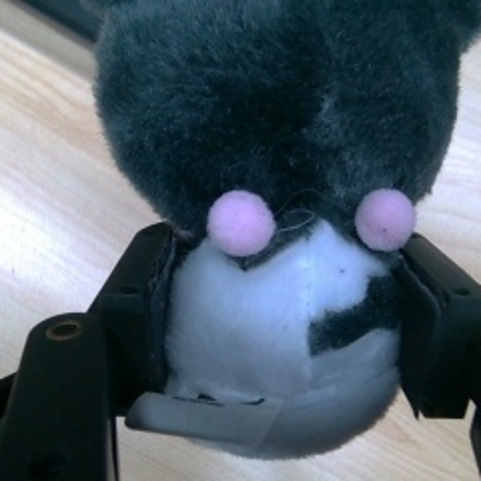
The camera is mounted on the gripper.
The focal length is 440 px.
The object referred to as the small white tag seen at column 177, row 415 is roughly 1.0 inches long.
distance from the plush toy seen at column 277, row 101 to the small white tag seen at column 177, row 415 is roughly 2.2 inches
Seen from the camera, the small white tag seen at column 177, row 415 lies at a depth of 2.9 inches.
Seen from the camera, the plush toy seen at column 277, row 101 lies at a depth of 2.8 inches.
